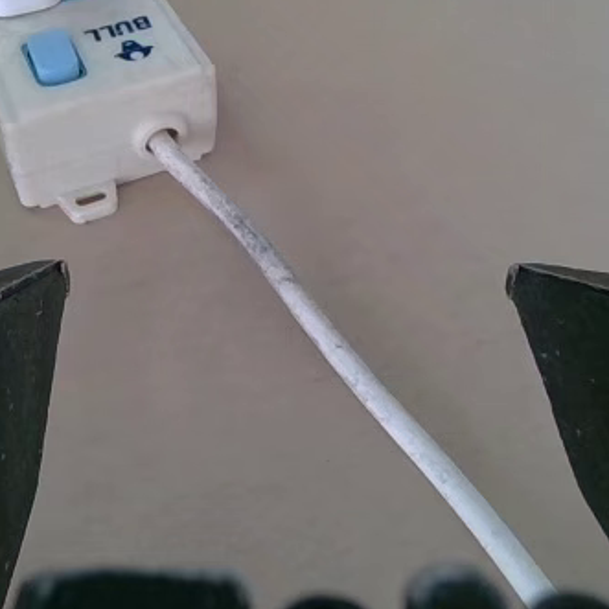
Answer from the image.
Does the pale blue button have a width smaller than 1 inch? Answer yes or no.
Yes
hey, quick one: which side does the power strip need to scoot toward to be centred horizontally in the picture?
right
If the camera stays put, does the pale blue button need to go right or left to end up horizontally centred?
right
